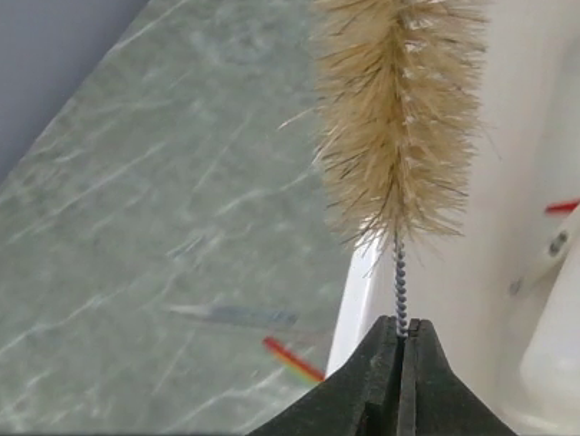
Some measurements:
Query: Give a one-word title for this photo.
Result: Brush
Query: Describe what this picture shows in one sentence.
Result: A dark gripper holds a tan bristle brush by its twisted wire stem, above a marbled green-grey surface and a white container with some items in it.
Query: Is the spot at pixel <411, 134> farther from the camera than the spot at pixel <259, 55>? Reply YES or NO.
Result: NO
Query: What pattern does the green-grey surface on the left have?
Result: It has a marble-like pattern of pale streaks.
